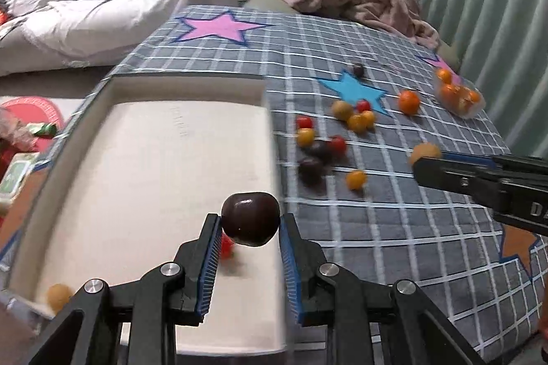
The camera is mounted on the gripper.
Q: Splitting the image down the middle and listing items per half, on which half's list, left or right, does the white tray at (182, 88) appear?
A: left
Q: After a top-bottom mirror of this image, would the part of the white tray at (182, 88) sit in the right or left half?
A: left
